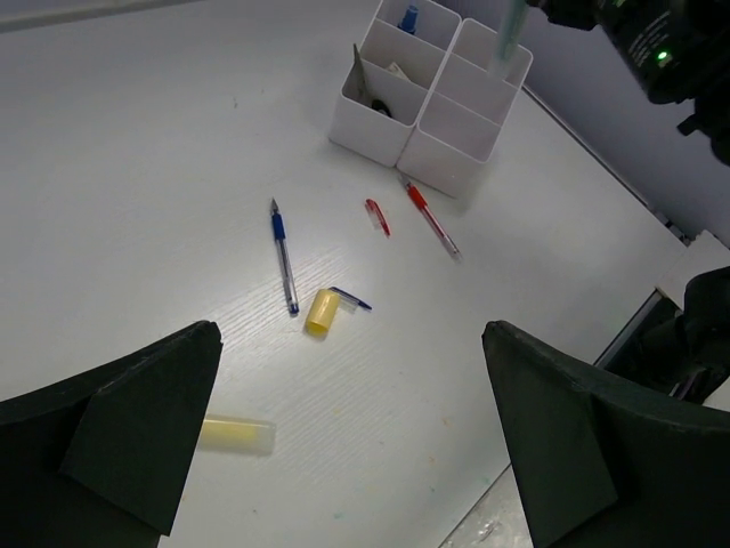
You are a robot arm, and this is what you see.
Give the along-axis distance from the fingertip plane to the blue pen at (277, 222).
[A] 3 centimeters
[B] 26 centimeters
[C] 6 centimeters
[D] 13 centimeters
Answer: B
How far does the blue pen at (277, 222) sit to either side of the jaws?
[A] 9 centimeters to the right
[B] 9 centimeters to the left
Answer: B
